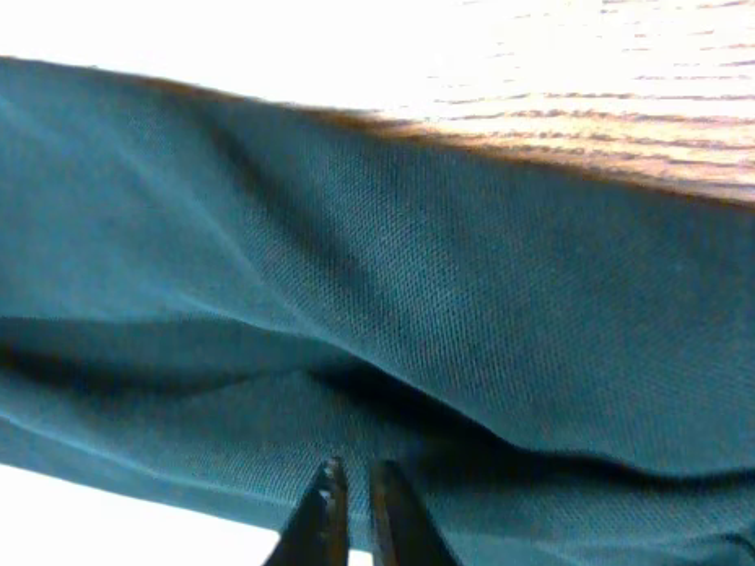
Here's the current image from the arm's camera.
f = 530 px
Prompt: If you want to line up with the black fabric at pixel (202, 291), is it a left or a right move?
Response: Left

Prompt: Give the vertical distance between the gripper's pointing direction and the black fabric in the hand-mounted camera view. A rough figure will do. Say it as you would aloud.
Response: Up: ten millimetres

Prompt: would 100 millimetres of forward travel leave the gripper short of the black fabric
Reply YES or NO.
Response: NO

